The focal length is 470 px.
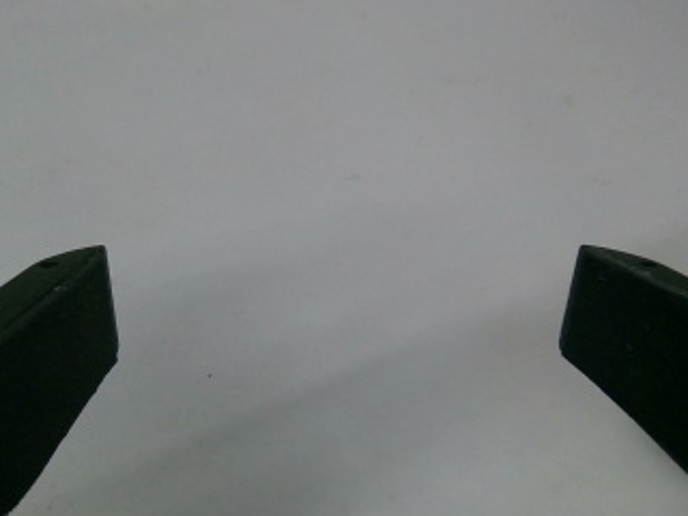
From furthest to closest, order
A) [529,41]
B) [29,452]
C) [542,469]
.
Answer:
1. [529,41]
2. [542,469]
3. [29,452]

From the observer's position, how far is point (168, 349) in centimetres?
16.6

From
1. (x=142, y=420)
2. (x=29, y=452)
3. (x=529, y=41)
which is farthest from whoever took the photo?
(x=529, y=41)

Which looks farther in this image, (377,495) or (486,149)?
(486,149)

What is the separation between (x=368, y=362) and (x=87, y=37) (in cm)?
22.6

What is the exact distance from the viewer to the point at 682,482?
18.6 cm

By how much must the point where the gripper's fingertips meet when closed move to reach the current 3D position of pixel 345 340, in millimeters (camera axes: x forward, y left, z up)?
(73, 1, -31)

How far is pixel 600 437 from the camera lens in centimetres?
18.8

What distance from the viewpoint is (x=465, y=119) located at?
0.272 m

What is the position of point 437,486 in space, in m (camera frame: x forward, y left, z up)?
(0.164, -0.032, -0.080)

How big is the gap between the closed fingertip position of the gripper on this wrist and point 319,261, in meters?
0.090

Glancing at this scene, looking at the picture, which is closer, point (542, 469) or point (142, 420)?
point (142, 420)

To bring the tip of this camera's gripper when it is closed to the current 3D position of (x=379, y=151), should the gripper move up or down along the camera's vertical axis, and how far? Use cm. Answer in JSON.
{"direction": "up", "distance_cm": 5.7}

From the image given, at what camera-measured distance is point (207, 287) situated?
183 millimetres

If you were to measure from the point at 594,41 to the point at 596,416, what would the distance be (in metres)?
0.279

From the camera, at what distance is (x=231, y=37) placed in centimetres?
26.6

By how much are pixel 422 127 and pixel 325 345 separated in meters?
0.140

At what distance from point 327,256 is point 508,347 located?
85 mm

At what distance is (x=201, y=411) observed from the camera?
0.158 meters

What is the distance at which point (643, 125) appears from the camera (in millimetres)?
306

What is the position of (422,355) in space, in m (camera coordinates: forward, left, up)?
(0.189, -0.031, -0.039)

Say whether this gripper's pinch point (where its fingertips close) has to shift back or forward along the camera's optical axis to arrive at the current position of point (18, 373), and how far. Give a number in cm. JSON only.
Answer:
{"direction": "back", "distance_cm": 5.0}

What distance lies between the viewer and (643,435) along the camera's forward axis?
19.3 cm

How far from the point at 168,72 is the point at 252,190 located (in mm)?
89

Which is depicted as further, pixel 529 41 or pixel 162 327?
pixel 529 41

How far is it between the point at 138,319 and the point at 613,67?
1.135ft

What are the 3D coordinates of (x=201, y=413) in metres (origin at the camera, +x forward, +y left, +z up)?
(0.158, 0.050, -0.054)
